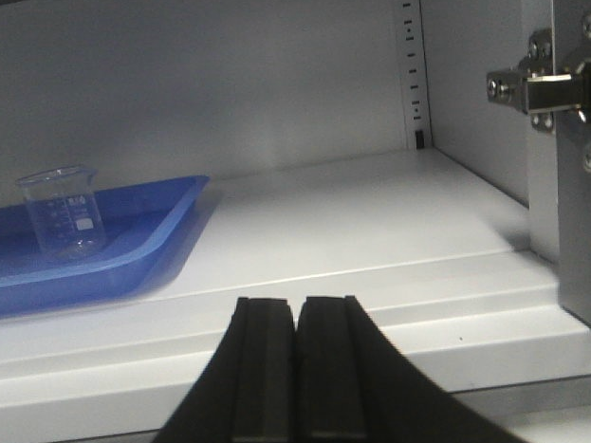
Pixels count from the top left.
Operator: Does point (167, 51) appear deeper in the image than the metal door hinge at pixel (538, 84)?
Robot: yes
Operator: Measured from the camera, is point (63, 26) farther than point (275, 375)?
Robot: yes
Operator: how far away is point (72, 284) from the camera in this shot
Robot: 30 centimeters
